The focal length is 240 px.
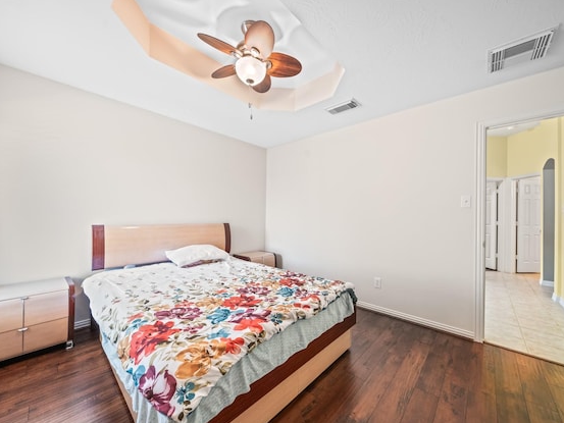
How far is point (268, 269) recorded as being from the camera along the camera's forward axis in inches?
109

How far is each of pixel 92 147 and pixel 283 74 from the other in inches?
88.1

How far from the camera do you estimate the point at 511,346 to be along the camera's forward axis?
2.22 metres

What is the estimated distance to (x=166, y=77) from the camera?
2.34m

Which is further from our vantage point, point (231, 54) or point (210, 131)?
point (210, 131)

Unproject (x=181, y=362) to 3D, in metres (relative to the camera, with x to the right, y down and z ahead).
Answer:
(-0.46, 0.69, 1.11)

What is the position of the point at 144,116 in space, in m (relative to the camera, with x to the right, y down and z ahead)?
(-1.72, -1.20, 3.07)

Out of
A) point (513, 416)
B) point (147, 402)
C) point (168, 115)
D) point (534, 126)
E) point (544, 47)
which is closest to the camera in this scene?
point (147, 402)

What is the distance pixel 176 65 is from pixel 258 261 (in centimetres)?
277

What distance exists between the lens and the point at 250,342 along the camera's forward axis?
131 cm

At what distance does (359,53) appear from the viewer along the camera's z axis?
190 cm

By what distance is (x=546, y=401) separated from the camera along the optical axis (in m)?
1.55

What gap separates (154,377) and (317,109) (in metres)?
2.87

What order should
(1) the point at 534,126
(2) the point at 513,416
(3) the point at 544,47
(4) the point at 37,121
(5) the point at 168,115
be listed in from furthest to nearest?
(1) the point at 534,126 > (5) the point at 168,115 > (4) the point at 37,121 > (3) the point at 544,47 > (2) the point at 513,416

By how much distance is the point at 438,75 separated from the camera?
6.98 ft

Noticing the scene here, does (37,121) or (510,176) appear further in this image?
(510,176)

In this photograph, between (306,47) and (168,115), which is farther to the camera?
(168,115)

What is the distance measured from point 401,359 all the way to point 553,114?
98.8 inches

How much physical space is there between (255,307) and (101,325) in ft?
3.76

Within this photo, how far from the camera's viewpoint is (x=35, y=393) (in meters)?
1.71

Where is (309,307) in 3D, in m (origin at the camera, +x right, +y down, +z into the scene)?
(0.21, 0.71, 1.75)

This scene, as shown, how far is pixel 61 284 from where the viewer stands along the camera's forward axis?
2.28 metres

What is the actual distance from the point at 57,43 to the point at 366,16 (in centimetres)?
235
